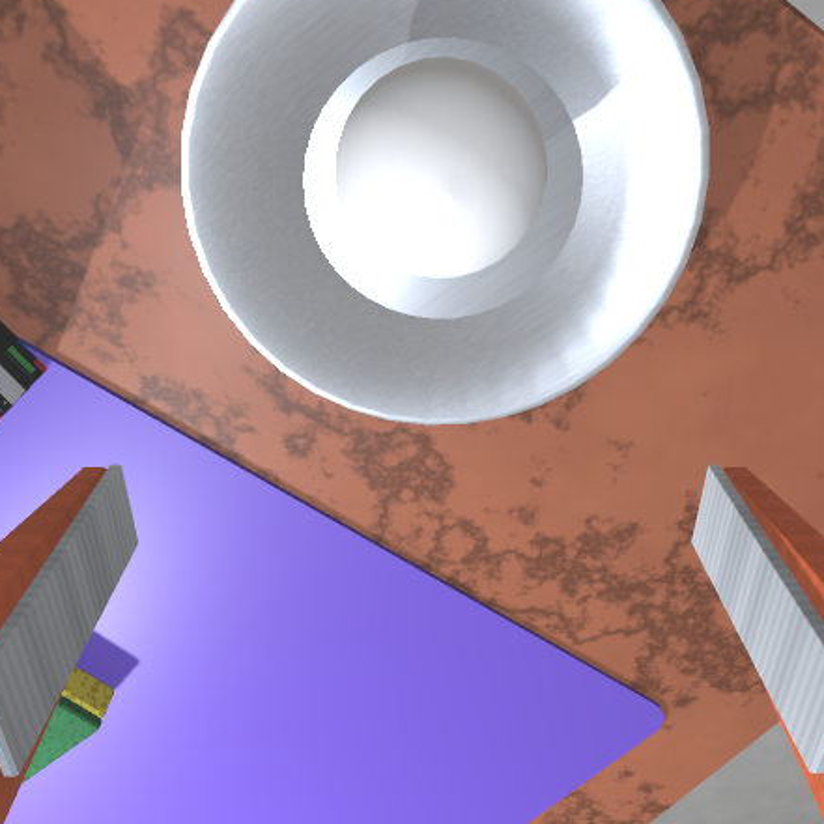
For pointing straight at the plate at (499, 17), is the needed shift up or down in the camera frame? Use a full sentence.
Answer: To face the plate at (499, 17) head-on, the arm should shift in its camera frame up.
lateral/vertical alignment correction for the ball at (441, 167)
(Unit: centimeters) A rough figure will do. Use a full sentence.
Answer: Pointing the fingers straight at the ball at (441, 167) calls for a shift of 1 centimetre right and 2 centimetres up.
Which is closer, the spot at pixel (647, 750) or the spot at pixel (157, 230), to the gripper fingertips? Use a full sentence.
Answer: Of the spot at pixel (647, 750) and the spot at pixel (157, 230), the manipulator's fingertips sit nearer to the spot at pixel (157, 230).
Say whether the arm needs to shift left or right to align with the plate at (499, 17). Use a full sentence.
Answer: Aligning the TCP with the plate at (499, 17) requires a shift to the right.
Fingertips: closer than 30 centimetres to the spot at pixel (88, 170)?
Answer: Yep
